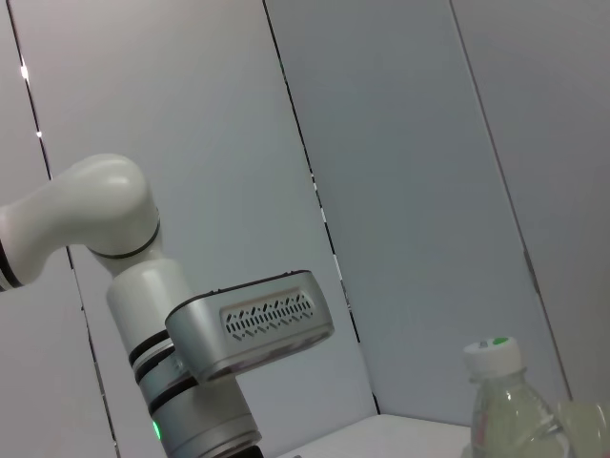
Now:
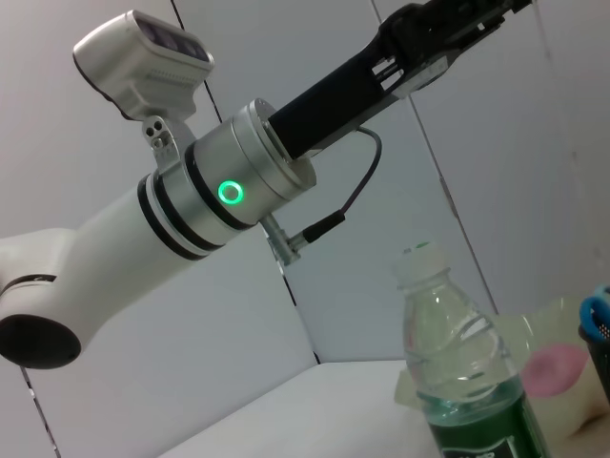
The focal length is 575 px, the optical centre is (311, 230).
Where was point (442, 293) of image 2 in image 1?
[515, 393]
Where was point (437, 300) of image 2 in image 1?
[509, 397]
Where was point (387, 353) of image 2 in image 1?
[451, 415]
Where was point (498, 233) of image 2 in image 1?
[579, 315]
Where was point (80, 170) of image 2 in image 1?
[177, 200]
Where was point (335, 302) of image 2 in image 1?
[403, 355]
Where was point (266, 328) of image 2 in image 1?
[331, 370]
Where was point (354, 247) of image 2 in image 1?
[427, 304]
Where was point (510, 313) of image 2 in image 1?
[585, 398]
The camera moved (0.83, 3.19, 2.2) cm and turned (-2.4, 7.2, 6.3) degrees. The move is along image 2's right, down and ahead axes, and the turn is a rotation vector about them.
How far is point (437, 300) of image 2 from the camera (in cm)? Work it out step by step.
Same point in image 1: (509, 397)
Lens distortion: small
With the camera's turn undone = (509, 397) rotated by (2.4, -7.2, -6.3) degrees = (445, 348)
Shift in y = 348 − 300 = 48 px
Pixels from centre = 348 − 230 = 118 px
Depth = (focal length × move down − pixels from centre × move ahead) / shift = (575 × 3.19 − 118 × 2.2) / 48 = (1834.25 − 259.6) / 48 = 1574.65 / 48 = 32.8 cm
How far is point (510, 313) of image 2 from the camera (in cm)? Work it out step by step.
Same point in image 1: (585, 398)
Lens distortion: small
With the camera's turn undone = (585, 398) rotated by (2.4, -7.2, -6.3) degrees = (513, 339)
Shift in y = 339 − 313 = 26 px
Pixels from centre = 339 − 230 = 109 px
Depth = (focal length × move down − pixels from centre × move ahead) / shift = (575 × 3.19 − 109 × 2.2) / 26 = (1834.25 − 239.8) / 26 = 1594.45 / 26 = 61.3 cm
